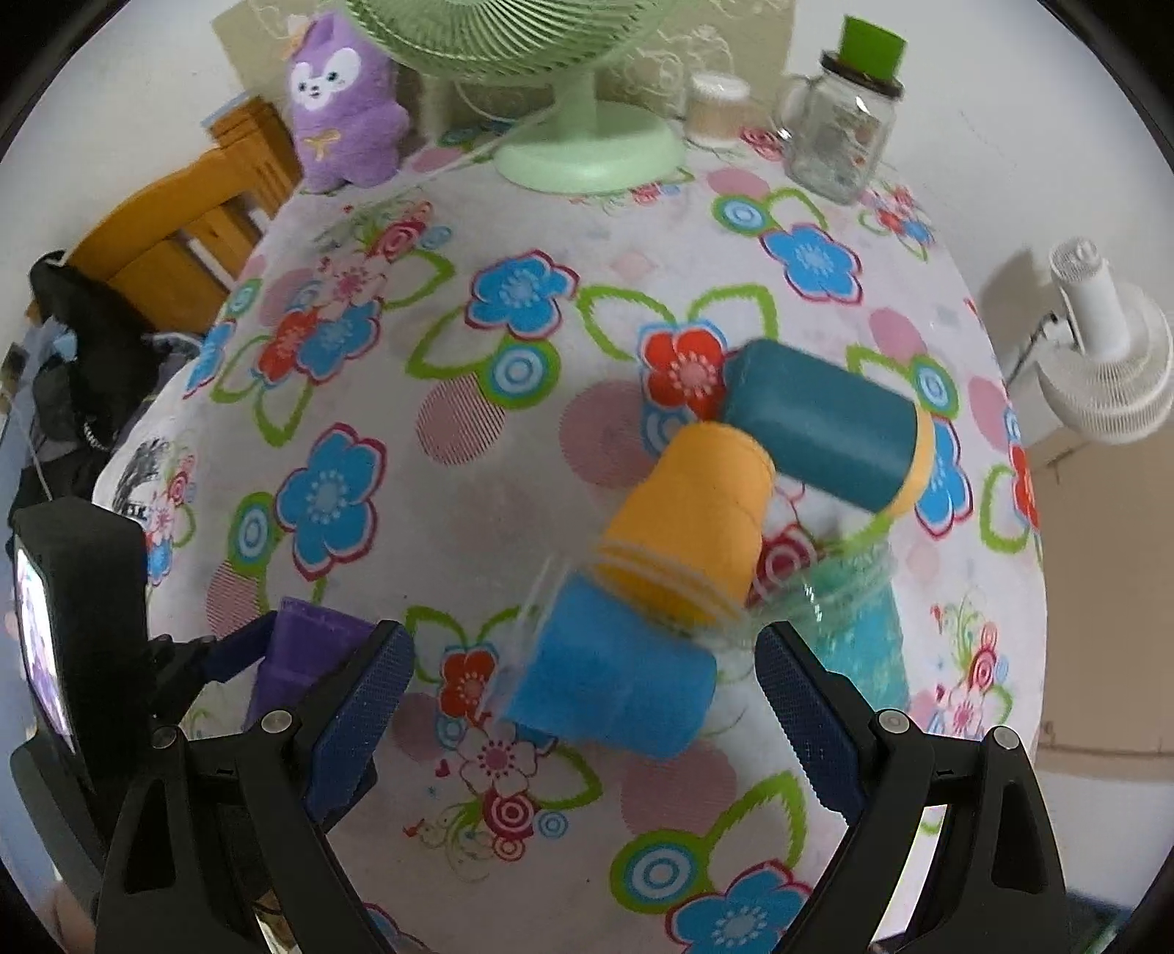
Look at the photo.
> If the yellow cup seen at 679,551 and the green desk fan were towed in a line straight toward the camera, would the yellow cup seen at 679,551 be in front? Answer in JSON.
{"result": "yes"}
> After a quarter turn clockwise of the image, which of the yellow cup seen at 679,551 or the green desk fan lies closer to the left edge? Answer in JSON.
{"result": "the yellow cup"}
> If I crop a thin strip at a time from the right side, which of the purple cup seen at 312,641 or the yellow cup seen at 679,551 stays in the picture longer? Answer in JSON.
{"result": "the purple cup"}
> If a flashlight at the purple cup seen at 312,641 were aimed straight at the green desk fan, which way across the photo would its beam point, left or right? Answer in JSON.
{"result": "right"}
